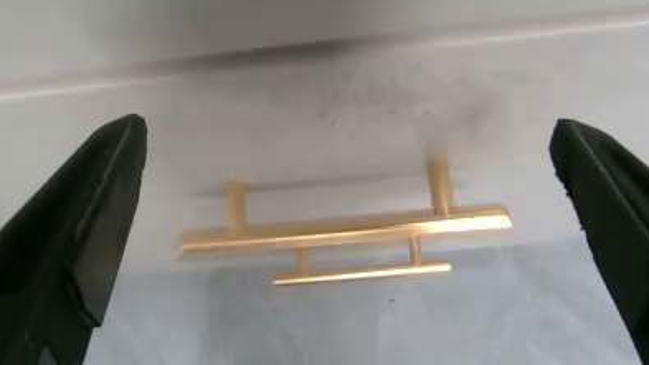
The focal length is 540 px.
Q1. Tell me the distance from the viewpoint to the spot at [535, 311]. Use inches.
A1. About 25.9 in.

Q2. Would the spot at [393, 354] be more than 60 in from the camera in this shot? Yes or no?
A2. no

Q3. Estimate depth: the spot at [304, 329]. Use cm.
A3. Looks like 67.5 cm.

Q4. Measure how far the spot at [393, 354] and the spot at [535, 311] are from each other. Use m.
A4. I get 0.176 m.

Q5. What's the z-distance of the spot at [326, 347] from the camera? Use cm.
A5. About 67.1 cm from the camera.

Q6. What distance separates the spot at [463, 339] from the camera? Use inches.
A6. It's roughly 26.0 in from the lens.

